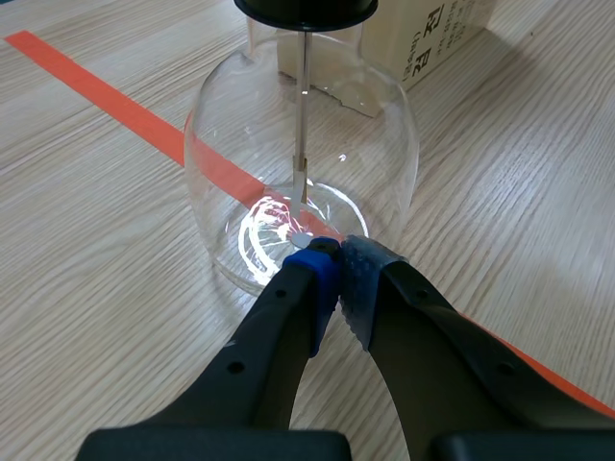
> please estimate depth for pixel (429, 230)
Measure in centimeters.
20.2 centimeters.
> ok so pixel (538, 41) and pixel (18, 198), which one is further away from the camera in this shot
Pixel (538, 41).
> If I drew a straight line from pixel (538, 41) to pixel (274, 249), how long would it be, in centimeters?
30.6 centimeters.
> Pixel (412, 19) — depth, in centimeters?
21.3 centimeters.
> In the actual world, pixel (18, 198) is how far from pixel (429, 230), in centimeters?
22.6 centimeters.
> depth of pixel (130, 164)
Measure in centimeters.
22.3 centimeters.
